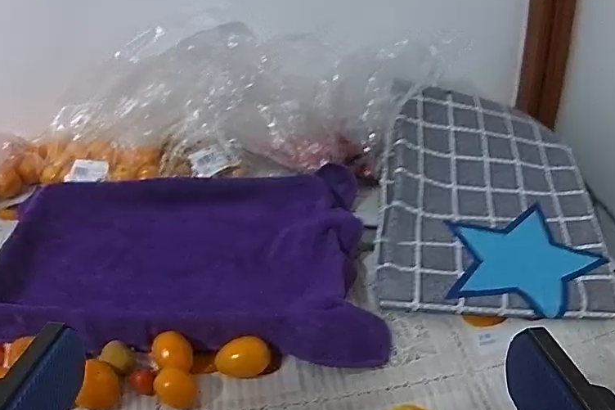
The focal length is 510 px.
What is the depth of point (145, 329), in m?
0.38
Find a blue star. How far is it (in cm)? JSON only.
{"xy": [522, 261], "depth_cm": 44.0}
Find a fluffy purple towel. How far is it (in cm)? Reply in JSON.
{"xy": [213, 261], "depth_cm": 48.3}
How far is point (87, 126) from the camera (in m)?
0.62
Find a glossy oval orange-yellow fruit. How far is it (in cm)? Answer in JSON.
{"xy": [245, 357], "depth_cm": 36.4}
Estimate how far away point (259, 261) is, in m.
0.48
